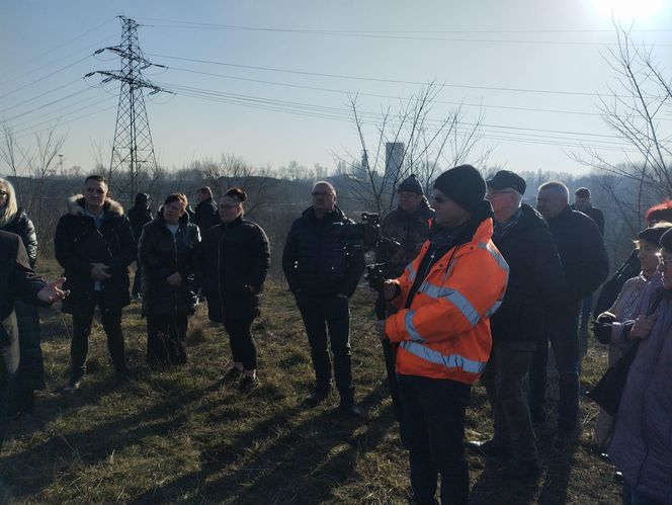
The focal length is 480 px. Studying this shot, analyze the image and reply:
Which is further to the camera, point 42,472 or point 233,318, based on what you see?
point 233,318

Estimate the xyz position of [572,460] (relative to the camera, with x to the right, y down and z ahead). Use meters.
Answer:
(1.79, 1.58, 3.60)

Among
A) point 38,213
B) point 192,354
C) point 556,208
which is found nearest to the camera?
point 556,208

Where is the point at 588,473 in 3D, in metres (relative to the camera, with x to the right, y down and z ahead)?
(1.83, 1.60, 3.46)

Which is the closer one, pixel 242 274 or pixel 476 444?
pixel 476 444

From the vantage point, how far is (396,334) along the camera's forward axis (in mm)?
2436

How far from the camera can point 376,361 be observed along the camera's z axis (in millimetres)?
5660

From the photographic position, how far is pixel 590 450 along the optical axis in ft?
12.3

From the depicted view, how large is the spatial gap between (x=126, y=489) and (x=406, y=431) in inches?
74.7

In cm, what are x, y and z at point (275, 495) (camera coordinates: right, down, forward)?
(-39, 158, 310)

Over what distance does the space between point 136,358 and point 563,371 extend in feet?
14.8

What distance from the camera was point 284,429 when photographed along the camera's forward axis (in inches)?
157

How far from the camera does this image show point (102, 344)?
594cm

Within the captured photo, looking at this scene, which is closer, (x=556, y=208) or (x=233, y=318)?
(x=556, y=208)

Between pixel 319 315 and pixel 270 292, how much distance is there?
220 inches

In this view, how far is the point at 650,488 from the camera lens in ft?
6.55

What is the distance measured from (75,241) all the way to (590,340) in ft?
22.2

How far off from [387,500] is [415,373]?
116 centimetres

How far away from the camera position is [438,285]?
238cm

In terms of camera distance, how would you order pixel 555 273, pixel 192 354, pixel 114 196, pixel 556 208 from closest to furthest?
pixel 555 273
pixel 556 208
pixel 192 354
pixel 114 196

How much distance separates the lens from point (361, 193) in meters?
9.55

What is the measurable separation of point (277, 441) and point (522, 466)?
5.98 ft

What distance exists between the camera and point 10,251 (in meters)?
2.89
